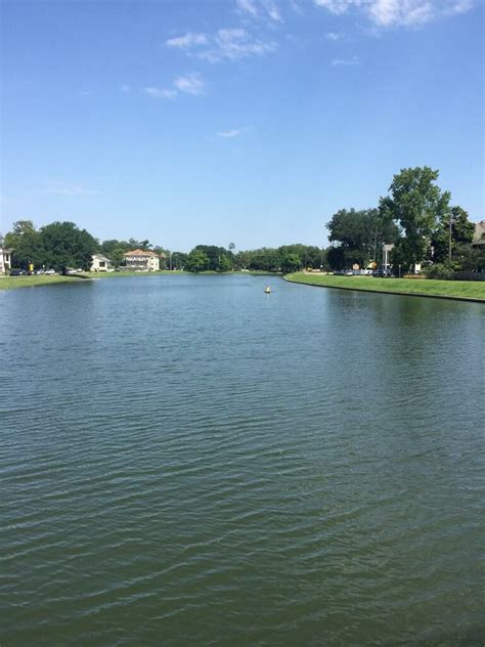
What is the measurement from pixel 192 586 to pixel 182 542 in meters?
0.99

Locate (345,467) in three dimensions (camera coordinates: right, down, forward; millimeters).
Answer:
(1898, 2654, 9984)

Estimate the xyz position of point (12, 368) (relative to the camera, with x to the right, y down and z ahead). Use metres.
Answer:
(-8.18, 1.58, 19.25)

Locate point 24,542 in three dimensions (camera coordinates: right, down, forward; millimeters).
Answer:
(-2946, 2946, 7293)

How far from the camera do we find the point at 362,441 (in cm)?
1148

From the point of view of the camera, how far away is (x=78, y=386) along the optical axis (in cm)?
1630

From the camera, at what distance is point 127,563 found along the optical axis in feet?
22.2

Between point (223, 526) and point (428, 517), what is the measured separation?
9.97ft

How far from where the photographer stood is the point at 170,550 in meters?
7.06

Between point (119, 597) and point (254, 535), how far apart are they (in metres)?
2.06

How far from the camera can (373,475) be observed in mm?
9664

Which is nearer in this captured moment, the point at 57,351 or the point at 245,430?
the point at 245,430

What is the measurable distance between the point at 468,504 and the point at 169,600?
495cm

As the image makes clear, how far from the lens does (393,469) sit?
9953 millimetres

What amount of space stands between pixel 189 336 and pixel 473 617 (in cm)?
2367

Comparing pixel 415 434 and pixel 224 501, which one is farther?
pixel 415 434

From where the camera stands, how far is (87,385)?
16469 mm

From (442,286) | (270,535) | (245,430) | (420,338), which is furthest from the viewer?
(442,286)

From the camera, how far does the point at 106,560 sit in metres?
6.84

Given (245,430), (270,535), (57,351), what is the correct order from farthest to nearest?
1. (57,351)
2. (245,430)
3. (270,535)

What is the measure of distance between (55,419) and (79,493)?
15.1 feet

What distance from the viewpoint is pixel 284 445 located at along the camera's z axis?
11.0 meters

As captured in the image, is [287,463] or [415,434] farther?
[415,434]
